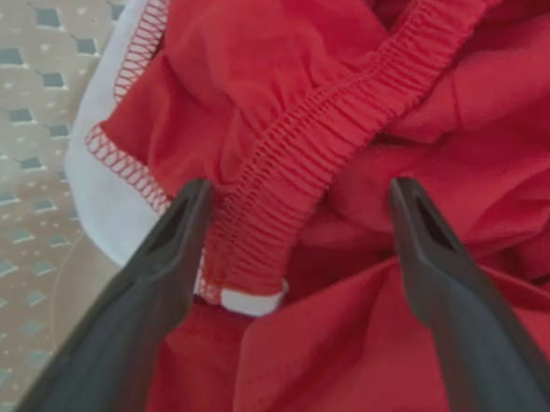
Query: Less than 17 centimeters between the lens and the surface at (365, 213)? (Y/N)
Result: Y.
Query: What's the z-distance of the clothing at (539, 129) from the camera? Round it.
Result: 10 centimeters from the camera.
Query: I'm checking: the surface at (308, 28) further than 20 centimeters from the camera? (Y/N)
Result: N.
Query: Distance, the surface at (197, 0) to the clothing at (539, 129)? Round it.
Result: About 8 centimeters, straight-line.
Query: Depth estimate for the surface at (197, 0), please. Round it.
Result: Close to 10 centimeters.
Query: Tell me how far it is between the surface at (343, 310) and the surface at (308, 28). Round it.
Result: About 6 centimeters.
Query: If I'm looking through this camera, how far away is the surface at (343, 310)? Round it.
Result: Approximately 10 centimeters.
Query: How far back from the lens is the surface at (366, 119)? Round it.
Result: Looks like 9 centimeters.
